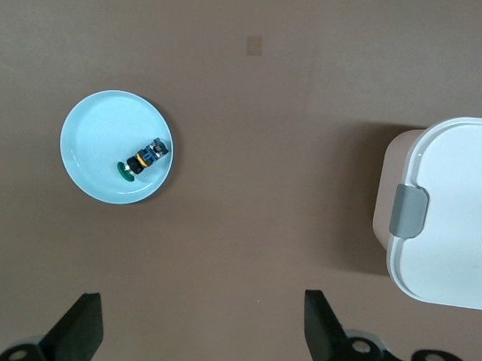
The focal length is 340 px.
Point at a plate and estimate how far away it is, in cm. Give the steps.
Position in the image: (97, 137)
Opposite edges: (75, 105), (158, 188)
Size in pixels = sqrt((158 - 75)^2 + (188 - 105)^2) = 117 px
Physical size ≈ 18.7 cm
Distance = focal length * physical size / size in pixels = 340 * 18.7 / 117 = 54.3 cm
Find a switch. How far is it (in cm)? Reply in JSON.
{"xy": [142, 160], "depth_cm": 53.3}
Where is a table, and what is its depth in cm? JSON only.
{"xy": [203, 305], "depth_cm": 61.3}
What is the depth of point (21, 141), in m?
0.577
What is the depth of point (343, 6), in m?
0.518
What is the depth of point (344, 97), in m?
0.540
